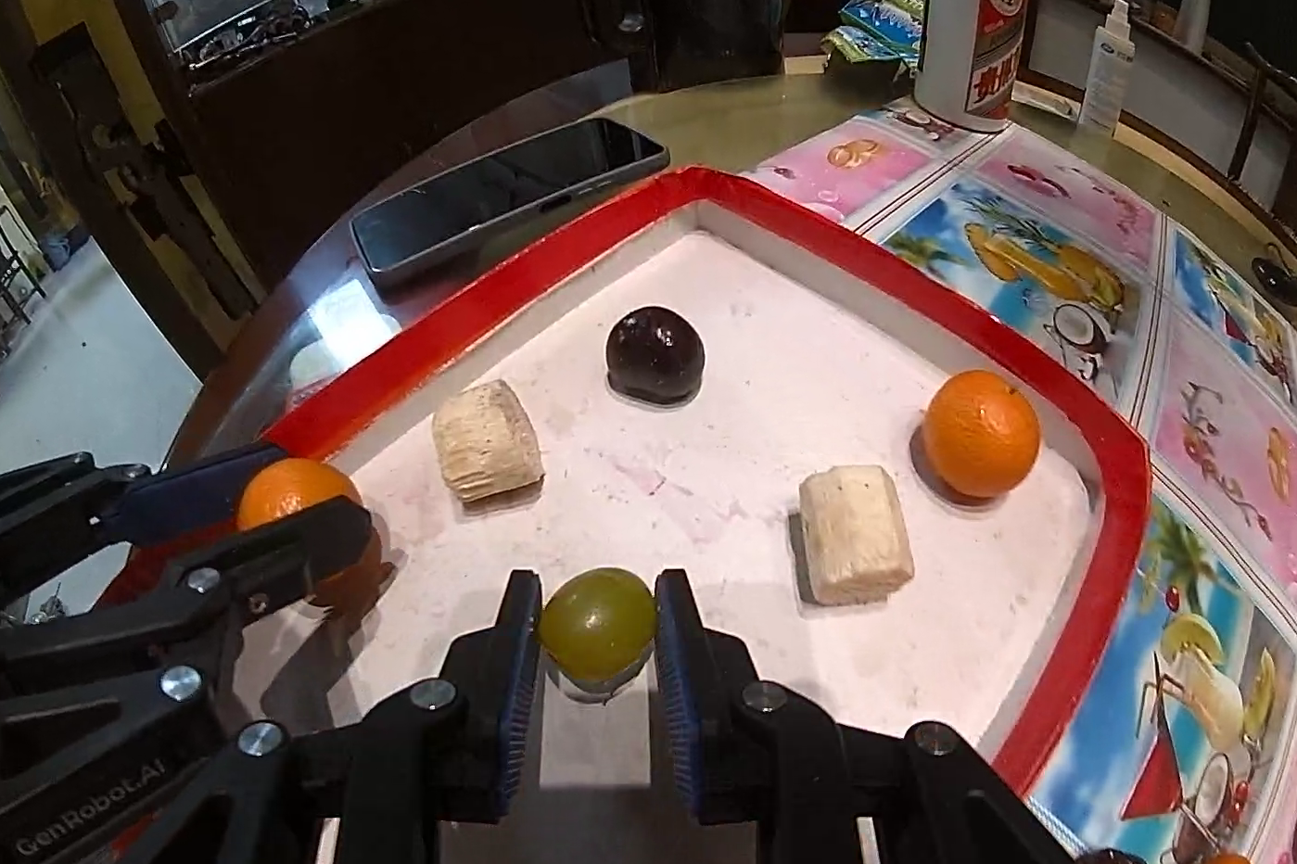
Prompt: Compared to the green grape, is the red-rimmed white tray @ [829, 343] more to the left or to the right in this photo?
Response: right

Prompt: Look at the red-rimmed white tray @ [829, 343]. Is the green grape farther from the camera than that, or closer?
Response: closer

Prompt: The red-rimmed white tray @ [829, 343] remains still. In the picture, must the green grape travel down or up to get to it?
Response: up

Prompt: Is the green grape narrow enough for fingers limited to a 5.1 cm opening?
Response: Yes

